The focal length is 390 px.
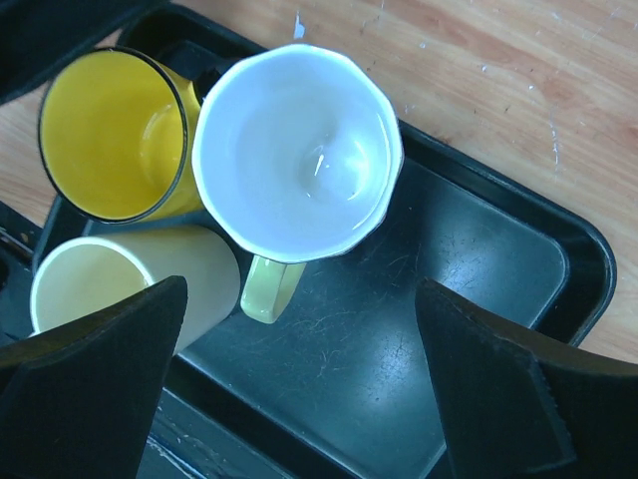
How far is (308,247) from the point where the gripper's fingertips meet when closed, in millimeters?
17

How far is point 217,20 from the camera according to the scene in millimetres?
265

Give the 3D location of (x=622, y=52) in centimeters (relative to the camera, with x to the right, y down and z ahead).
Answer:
(17.3, -10.4, 21.7)

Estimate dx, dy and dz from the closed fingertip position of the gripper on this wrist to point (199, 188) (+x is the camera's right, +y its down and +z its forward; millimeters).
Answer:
(-40, -39, 7)

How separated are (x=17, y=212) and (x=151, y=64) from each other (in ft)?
0.72

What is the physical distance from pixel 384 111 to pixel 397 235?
12.6 cm

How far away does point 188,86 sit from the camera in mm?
192

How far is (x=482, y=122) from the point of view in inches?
9.31

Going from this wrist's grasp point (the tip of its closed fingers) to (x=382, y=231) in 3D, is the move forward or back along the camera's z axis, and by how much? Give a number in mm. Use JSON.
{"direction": "forward", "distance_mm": 107}

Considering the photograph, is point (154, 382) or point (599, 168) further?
point (599, 168)

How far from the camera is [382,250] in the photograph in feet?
0.84

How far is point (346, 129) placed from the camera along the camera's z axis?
8.44 inches

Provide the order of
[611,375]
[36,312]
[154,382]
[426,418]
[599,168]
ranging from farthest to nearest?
1. [426,418]
2. [599,168]
3. [36,312]
4. [154,382]
5. [611,375]

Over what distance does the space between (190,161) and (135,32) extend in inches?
5.19

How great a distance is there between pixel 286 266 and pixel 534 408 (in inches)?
4.82

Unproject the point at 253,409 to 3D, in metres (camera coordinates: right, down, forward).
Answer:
(-0.047, 0.128, 0.287)

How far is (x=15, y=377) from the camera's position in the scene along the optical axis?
0.07 meters

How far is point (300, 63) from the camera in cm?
14.9

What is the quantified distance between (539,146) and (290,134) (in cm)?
15.1

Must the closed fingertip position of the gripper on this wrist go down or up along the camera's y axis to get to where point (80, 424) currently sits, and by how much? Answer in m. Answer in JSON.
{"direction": "down", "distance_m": 0.021}

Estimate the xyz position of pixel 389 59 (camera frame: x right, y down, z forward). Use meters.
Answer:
(0.046, -0.112, 0.244)

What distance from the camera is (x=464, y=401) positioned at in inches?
4.02

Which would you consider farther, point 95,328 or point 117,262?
point 117,262

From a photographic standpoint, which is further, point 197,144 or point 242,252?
point 242,252

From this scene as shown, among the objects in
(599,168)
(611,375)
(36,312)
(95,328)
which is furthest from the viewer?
(599,168)

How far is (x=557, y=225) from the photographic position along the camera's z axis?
0.715 ft

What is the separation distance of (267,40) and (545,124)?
18.4cm
